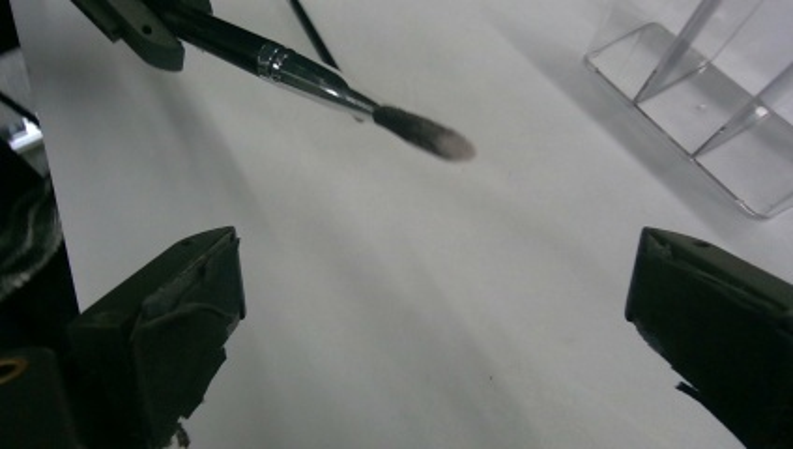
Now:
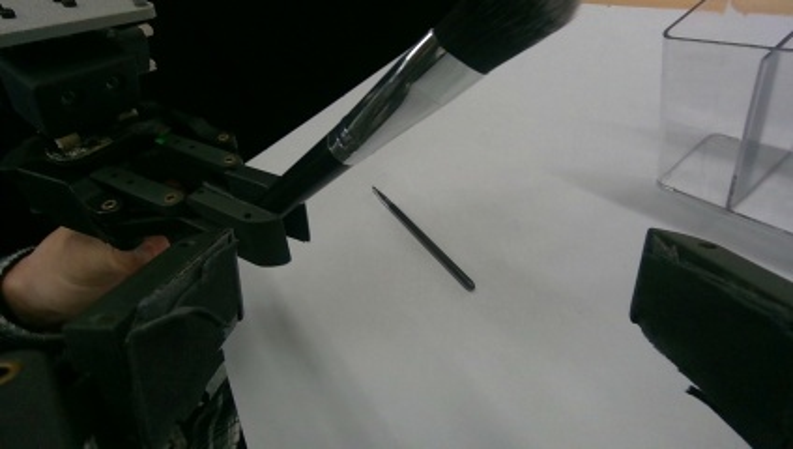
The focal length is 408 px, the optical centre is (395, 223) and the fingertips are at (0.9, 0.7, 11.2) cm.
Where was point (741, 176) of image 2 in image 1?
[659, 74]
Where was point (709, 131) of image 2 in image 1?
[653, 19]
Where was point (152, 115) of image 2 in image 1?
out of view
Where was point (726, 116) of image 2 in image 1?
[676, 8]
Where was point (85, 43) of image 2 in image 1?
out of view
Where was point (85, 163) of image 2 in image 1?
out of view
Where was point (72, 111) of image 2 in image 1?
out of view
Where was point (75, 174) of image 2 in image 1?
out of view
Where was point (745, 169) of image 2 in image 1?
[666, 67]
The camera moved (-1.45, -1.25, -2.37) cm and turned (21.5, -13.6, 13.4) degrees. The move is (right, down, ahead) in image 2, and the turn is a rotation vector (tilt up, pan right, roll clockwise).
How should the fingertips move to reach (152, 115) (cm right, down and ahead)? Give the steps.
Match in image 1: out of view, so can't triangulate
Depth by eye ~ 19.9 cm
Right of the camera ~ -12.0 cm
Down from the camera ~ -5.4 cm
From the fingertips = (right, down, depth) - fingertips = (-12.0, -5.4, 19.9) - (0.9, 0.7, 11.2) = (-12.9, -6.1, 8.7) cm
Between the fingers? no
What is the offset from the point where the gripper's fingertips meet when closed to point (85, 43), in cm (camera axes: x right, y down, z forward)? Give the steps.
Match in image 1: out of view, so can't triangulate
Depth by eye ~ 17.5 cm
Right of the camera ~ -13.5 cm
Down from the camera ~ -7.8 cm
From the fingertips = (right, down, depth) - fingertips = (-13.5, -7.8, 17.5) - (0.9, 0.7, 11.2) = (-14.4, -8.5, 6.3) cm
Between the fingers? no
